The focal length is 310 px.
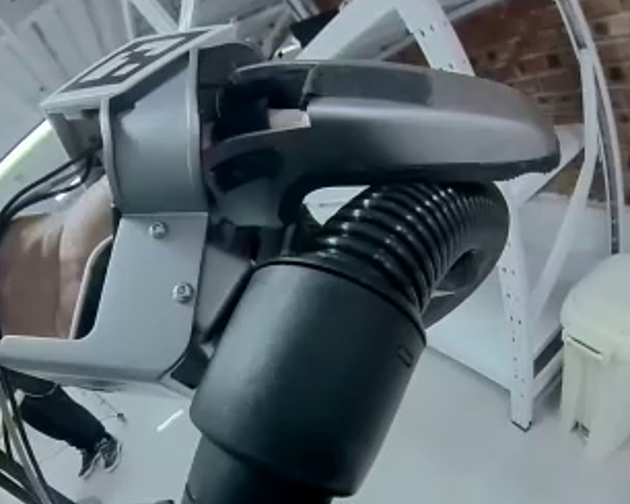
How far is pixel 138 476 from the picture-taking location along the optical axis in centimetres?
120.1

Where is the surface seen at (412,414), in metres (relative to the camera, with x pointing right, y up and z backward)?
(0.338, -0.497, -0.921)

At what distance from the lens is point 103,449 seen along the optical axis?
4.313 ft

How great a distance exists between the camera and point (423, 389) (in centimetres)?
99.0

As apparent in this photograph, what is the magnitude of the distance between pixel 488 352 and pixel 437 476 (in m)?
0.370

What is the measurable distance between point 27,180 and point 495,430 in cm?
596.1

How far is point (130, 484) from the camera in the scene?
45.73 inches

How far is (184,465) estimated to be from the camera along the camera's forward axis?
1170 millimetres

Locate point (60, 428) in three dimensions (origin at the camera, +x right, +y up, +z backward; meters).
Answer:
(-1.407, -0.909, -1.161)

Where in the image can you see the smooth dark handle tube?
[295, 398]

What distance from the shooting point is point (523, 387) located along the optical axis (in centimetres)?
68.2

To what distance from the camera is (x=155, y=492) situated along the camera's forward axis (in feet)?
3.500

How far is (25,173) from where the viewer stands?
3556 millimetres
